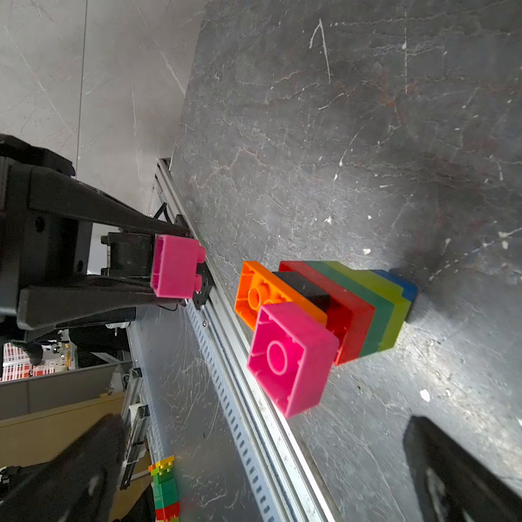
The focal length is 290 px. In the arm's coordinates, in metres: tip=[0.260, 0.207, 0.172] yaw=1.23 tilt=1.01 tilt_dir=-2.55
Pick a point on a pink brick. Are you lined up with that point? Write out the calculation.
Pink brick: pixel (294, 346)
Going straight down, the gripper lands at: (271, 429)
Error right in the image ≈ -0.016 m (measured parallel to the ground, though from here the point appears right of the landing spot)
Error up in the image ≈ 0.019 m
Image right, in the arm's axes = (cos(yaw), sin(yaw)) = (cos(1.23), sin(1.23)) = (0.334, 0.942)
Image up, in the arm's axes = (-sin(yaw), cos(yaw)) = (-0.942, 0.334)
Move = error right × image right + error up × image up = -0.016 × (0.334, 0.942) + 0.019 × (-0.942, 0.334) = (-0.023, -0.009) m
Target = tip + move = (0.260, 0.207) + (-0.023, -0.009) = (0.237, 0.198) m
Length of the move = √((-0.023)² + (-0.009)²) = 0.025 m
Lined up (within 0.02 m)? 0.025 ≥ 0.02, so no
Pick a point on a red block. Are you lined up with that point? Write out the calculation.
Red block: pixel (349, 312)
Going straight down, the gripper lands at: (271, 429)
Error right in the image ≈ -0.023 m (measured parallel to the ground, though from here the point appears right of the landing spot)
Error up in the image ≈ 0.029 m
Image right, in the arm's axes = (cos(yaw), sin(yaw)) = (cos(1.23), sin(1.23)) = (0.334, 0.942)
Image up, in the arm's axes = (-sin(yaw), cos(yaw)) = (-0.942, 0.334)
Move = error right × image right + error up × image up = -0.023 × (0.334, 0.942) + 0.029 × (-0.942, 0.334) = (-0.035, -0.012) m
Target = tip + move = (0.260, 0.207) + (-0.035, -0.012) = (0.225, 0.195) m
Length of the move = √((-0.035)² + (-0.012)²) = 0.037 m
Lined up (within 0.02 m)? 0.037 ≥ 0.02, so no
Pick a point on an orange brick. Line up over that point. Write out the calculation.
Orange brick: pixel (262, 289)
Going straight down, the gripper lands at: (271, 429)
Error right in the image ≈ -0.057 m
Error up in the image ≈ 0.041 m
Image right, in the arm's axes = (cos(yaw), sin(yaw)) = (cos(1.23), sin(1.23)) = (0.334, 0.942)
Image up, in the arm's axes = (-sin(yaw), cos(yaw)) = (-0.942, 0.334)
Move = error right × image right + error up × image up = -0.057 × (0.334, 0.942) + 0.041 × (-0.942, 0.334) = (-0.058, -0.040) m
Target = tip + move = (0.260, 0.207) + (-0.058, -0.040) = (0.202, 0.167) m
Length of the move = √((-0.058)² + (-0.040)²) = 0.070 m
Already lined up (within 0.02 m)? 0.070 ≥ 0.02, so no
